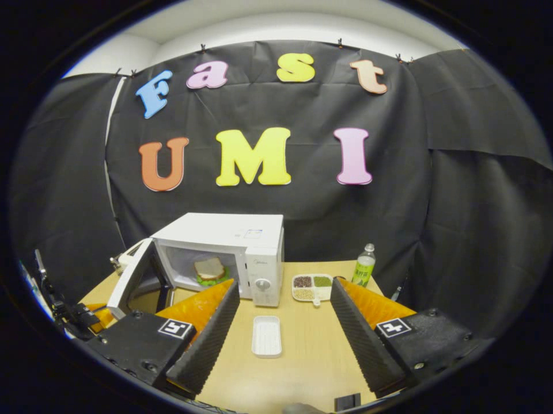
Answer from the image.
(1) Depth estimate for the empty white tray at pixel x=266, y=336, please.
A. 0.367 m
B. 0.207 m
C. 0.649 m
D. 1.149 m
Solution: A
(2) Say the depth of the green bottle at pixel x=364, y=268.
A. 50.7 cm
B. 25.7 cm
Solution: A
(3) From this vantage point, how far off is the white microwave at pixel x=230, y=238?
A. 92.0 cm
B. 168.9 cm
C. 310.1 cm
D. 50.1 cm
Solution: D
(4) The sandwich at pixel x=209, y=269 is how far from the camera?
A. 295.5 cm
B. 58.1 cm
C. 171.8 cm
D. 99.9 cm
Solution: B
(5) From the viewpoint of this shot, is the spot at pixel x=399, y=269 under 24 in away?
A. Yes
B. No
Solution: B
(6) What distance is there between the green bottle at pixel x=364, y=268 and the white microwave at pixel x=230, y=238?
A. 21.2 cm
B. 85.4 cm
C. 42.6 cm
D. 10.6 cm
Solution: C
